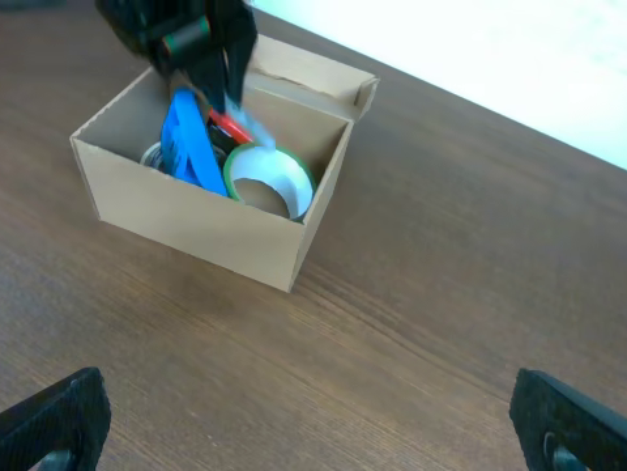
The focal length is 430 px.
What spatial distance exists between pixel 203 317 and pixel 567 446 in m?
0.317

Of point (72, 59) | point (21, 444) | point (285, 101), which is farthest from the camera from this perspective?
point (72, 59)

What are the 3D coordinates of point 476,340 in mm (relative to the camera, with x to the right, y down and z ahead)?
(150, 97, 390)

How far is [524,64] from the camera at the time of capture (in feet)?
1.849

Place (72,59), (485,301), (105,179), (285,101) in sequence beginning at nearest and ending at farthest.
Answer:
(105,179)
(285,101)
(485,301)
(72,59)

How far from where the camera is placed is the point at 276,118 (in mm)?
397

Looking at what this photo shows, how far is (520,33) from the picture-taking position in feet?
1.776

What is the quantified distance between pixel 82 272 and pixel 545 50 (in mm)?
595

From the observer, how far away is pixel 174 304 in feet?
1.185

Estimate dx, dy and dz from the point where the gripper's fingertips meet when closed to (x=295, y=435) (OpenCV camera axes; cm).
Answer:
(-1.3, 11.5, 22.2)

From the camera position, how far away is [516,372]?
37.7 cm

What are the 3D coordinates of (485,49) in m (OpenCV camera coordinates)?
(0.234, -0.254, 0.574)

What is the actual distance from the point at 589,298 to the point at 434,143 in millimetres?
254

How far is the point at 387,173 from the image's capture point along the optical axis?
502 mm

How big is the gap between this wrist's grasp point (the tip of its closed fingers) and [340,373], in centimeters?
26.8

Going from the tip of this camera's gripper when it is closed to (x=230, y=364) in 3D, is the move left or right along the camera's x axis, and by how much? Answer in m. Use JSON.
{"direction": "left", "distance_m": 0.066}

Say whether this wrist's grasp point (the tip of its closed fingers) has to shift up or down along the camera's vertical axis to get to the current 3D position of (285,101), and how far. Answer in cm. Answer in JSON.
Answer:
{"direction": "up", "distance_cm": 15.5}

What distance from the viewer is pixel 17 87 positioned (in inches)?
19.05

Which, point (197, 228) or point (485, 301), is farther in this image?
point (485, 301)

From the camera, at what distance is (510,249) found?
46.3cm

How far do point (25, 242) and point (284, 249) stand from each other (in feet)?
0.771

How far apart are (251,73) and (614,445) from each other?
0.480m

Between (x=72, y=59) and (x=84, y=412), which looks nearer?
(x=84, y=412)

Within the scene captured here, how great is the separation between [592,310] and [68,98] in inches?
24.40

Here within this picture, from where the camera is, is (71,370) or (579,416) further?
(71,370)

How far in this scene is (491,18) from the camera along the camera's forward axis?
546 mm

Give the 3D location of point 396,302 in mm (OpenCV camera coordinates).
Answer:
(78, 63, 399)
